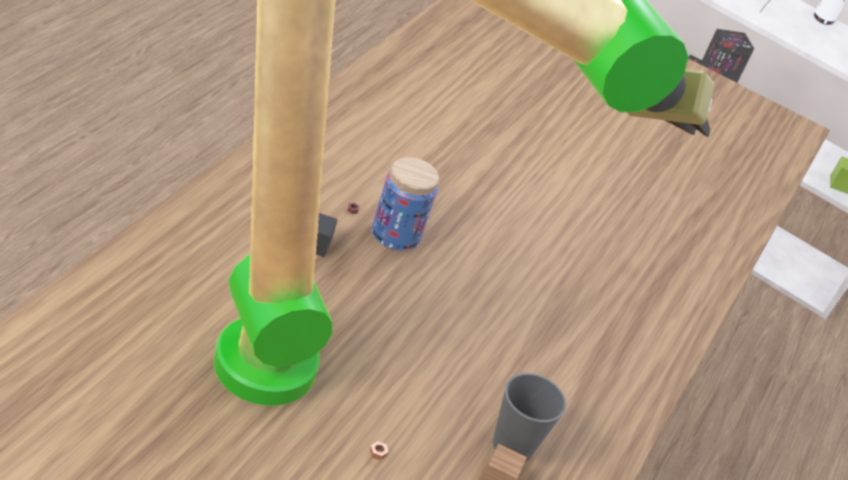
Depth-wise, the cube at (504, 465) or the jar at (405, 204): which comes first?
cube
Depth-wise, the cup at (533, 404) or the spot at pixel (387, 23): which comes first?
cup at (533, 404)
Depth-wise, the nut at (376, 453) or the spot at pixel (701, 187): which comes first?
nut at (376, 453)
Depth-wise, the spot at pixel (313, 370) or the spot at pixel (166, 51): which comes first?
spot at pixel (313, 370)
